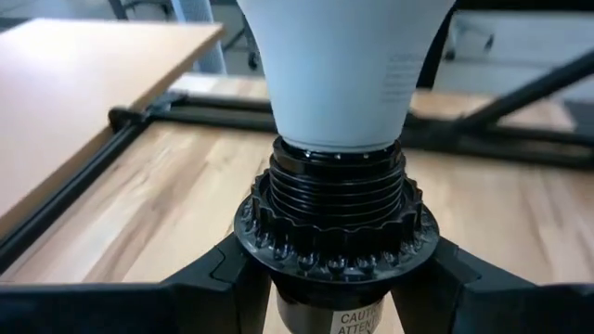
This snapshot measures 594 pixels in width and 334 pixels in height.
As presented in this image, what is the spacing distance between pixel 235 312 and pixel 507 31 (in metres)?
3.055

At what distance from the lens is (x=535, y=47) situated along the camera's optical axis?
214.3 centimetres

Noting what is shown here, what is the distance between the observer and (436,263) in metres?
0.068

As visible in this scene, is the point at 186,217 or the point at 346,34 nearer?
the point at 346,34

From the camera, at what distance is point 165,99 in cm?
58.2

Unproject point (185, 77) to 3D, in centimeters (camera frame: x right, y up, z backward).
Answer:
(-25.9, 20.8, -67.8)

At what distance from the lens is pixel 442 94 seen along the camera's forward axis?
1.894 ft

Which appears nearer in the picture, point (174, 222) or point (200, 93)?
point (174, 222)

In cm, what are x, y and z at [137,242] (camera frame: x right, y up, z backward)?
(-20.5, -9.2, -37.8)

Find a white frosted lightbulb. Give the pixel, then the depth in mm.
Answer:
[339, 64], 58 mm

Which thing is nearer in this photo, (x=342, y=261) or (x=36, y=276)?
(x=342, y=261)

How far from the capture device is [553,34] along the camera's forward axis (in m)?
2.272

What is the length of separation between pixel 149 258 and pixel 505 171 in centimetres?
49.7

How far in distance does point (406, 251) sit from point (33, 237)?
1.619ft

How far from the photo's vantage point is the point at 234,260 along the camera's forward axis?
68 mm

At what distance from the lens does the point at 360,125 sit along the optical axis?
65 mm

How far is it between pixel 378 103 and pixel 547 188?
0.472 meters

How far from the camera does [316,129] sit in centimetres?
6.7
